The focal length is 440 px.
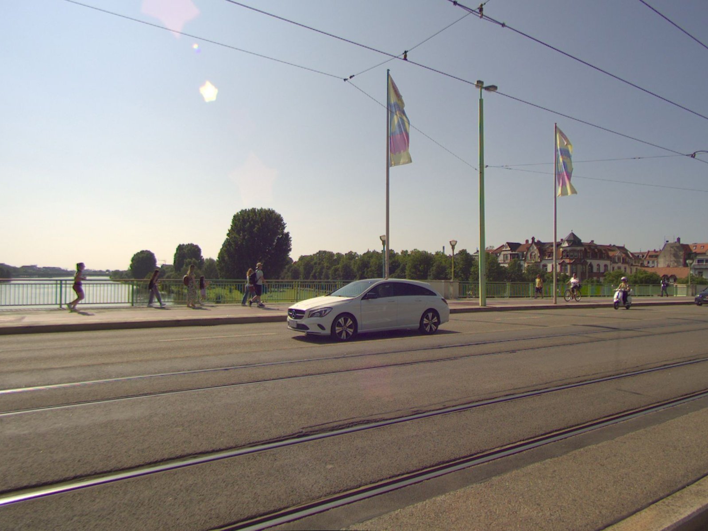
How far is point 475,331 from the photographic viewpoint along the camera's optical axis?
1072 cm

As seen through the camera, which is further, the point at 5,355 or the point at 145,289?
the point at 145,289

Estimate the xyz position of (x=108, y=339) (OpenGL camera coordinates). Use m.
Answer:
(-5.65, -1.64, -9.71)

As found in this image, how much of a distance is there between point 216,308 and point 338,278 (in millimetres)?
8137

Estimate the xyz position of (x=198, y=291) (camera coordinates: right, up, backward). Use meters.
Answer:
(-6.69, -1.07, -18.29)

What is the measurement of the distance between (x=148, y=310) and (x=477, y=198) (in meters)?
16.0

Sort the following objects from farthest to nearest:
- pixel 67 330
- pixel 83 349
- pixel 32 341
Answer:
pixel 67 330 → pixel 32 341 → pixel 83 349

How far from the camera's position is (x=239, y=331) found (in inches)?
445

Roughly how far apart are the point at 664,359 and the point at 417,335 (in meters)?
4.40

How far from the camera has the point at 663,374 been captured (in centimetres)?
652

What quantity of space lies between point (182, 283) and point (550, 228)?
20.1m

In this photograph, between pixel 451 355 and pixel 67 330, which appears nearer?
pixel 451 355

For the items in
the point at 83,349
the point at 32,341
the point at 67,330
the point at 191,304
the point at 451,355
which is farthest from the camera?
the point at 191,304

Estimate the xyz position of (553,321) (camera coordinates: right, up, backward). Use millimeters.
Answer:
(6534, -1752, -14680)

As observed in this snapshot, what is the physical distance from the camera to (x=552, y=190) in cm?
2563

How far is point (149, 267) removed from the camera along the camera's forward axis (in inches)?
675

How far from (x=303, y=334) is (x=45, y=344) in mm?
5658

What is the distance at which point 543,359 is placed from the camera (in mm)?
7279

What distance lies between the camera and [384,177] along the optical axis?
739 inches

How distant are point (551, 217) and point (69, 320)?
23954 millimetres

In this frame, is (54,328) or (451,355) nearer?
(451,355)

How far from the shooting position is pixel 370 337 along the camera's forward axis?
9.30 m

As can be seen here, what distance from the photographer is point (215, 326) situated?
1269 centimetres
